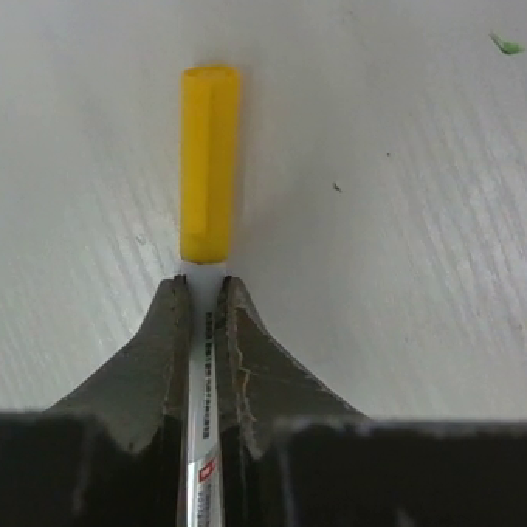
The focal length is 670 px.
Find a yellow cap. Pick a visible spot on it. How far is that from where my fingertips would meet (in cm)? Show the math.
Where the fingertips would meet: at (204, 293), depth ≈ 15.0 cm
Yellow cap: at (213, 87), depth ≈ 13.8 cm
Ahead = object depth − fingertip depth = 13.8 − 15.0 = -1.2 cm
Right of the fingertips ≈ 0.2 cm
Down from the fingertips ≈ -4.4 cm
Straight-line distance = √(ahead² + right² + down²) = √((-1.2)² + 0.2² + (-4.4)²) = 4.6 cm
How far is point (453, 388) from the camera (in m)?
0.149
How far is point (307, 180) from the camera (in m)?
0.146
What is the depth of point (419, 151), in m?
0.141
